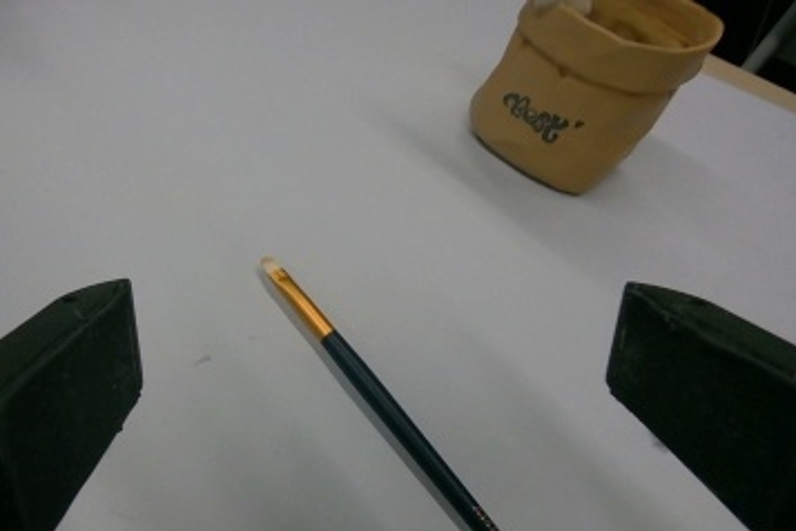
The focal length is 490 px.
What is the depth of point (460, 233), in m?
0.221
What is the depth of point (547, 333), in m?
0.191
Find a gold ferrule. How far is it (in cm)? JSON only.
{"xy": [304, 306], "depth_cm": 18.2}
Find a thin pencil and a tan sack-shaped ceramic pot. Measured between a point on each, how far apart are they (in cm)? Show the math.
Thin pencil: at (351, 362), depth ≈ 16.9 cm
Tan sack-shaped ceramic pot: at (569, 101), depth ≈ 20.9 cm
Offset in the image plane ≈ 14.3 cm
Depth offset = 20.9 - 16.9 = 4.0 cm
Distance = √(offset in the image plane² + depth offset²) = √(14.3² + 4.0²) = 14.8 cm
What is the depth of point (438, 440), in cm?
16.1
